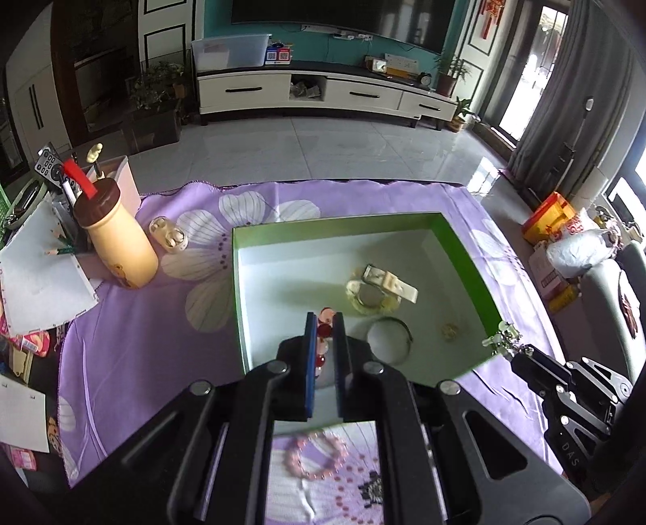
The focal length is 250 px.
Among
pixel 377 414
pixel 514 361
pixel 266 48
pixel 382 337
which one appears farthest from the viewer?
pixel 266 48

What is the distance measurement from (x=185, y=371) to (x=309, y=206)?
29.6cm

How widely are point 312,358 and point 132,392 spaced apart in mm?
257

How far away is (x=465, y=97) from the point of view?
5.941ft

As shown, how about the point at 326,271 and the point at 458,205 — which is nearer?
the point at 326,271

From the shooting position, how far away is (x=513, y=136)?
1.92m

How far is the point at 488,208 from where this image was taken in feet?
4.19

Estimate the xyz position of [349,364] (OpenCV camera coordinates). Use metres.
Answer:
(0.009, 0.040, 0.085)

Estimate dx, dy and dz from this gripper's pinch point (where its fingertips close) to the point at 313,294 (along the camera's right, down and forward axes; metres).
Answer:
(-0.011, 0.011, 0.165)

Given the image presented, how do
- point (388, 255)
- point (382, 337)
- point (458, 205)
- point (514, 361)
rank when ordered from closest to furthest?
1. point (514, 361)
2. point (382, 337)
3. point (388, 255)
4. point (458, 205)

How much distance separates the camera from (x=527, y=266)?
1010 mm

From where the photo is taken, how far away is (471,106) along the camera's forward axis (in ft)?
6.34

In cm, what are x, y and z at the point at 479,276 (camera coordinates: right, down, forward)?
(19.0, 2.5, 25.9)

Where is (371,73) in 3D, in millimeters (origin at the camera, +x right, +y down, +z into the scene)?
(357, -1352, 1445)

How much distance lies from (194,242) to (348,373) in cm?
31.1

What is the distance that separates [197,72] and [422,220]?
1603mm

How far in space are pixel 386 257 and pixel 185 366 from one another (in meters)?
0.29

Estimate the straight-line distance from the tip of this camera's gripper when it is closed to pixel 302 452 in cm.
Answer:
17.1

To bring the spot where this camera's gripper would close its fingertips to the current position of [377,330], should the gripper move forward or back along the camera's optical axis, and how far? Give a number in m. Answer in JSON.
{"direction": "forward", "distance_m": 0.148}

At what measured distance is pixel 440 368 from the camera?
0.25 metres

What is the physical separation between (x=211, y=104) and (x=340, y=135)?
2.889 ft

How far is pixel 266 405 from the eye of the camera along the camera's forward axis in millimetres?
62

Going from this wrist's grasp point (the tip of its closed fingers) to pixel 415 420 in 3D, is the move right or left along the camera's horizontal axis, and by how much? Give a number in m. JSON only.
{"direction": "right", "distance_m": 0.026}

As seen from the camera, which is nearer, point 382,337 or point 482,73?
point 382,337

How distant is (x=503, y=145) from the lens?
1881 millimetres

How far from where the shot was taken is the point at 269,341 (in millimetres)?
253
